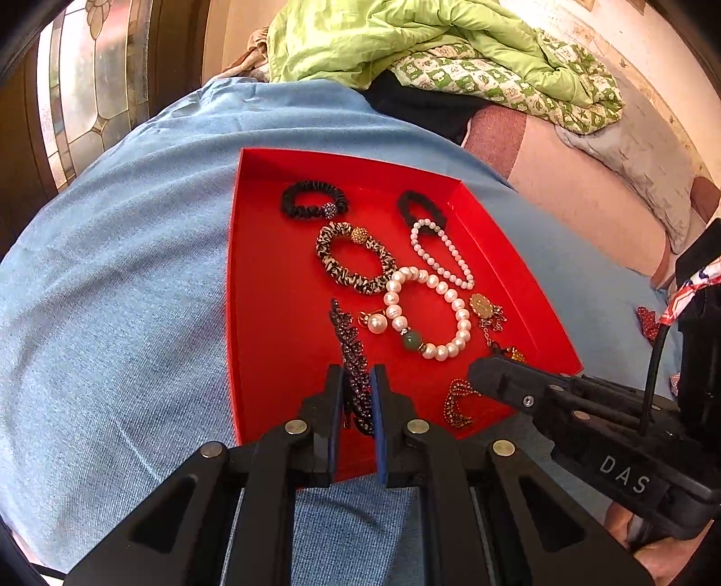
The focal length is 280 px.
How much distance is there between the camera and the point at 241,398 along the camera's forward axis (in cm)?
11.3

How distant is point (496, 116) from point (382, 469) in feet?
2.08

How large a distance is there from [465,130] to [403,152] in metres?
0.26

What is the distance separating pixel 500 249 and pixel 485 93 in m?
0.42

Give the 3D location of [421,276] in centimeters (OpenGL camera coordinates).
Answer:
(4.6, 1.8, -19.7)

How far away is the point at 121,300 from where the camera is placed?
0.418ft

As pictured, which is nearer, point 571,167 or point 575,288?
point 575,288

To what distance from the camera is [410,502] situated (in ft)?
0.36

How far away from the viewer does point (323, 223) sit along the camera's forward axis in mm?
209

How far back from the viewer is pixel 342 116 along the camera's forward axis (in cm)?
34.2

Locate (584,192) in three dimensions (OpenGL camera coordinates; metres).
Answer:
(0.524, 0.251, -0.442)

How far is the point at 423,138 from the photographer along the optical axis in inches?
15.43

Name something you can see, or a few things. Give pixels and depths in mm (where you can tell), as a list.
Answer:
- green quilt (405, 40)
- dark beaded leaf-shaped earring (349, 342): 130 mm
- red tray (270, 315): 150 mm
- small gold chain earring (450, 404)

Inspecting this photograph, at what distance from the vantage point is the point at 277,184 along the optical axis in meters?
0.22

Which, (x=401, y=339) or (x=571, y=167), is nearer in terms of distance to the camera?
(x=401, y=339)

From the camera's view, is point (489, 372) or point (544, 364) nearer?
point (489, 372)

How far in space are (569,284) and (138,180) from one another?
0.52 meters

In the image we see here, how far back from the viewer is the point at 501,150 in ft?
1.50
